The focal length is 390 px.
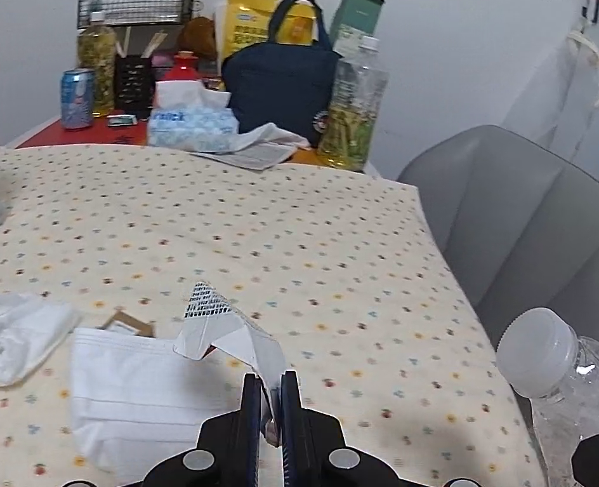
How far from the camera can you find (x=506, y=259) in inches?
24.96

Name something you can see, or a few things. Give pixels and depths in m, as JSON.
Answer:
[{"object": "white wrapper", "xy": [232, 334], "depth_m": 0.130}, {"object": "crumpled tissue", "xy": [7, 343], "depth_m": 0.198}, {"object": "face mask", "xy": [134, 388], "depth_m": 0.194}, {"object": "table", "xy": [330, 273], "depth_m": 0.379}]

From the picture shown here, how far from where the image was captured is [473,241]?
67.4 cm

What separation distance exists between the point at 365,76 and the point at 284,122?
174mm

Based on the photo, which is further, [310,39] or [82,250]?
[310,39]

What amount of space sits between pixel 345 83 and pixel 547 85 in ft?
2.791

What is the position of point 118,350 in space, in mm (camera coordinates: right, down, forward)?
(-105, 61, 204)

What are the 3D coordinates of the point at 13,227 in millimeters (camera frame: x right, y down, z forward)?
(-303, -26, 336)

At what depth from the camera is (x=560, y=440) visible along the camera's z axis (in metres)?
0.105

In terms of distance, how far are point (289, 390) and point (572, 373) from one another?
0.330 ft

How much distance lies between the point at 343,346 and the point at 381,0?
2.851 ft

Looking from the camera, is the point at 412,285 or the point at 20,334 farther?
the point at 412,285

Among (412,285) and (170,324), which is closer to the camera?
(170,324)

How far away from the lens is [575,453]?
0.100 meters

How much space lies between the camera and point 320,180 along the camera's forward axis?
576mm

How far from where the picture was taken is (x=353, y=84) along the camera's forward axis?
592 mm

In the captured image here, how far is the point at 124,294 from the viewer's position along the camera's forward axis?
11.46 inches

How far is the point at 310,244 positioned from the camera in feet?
1.375
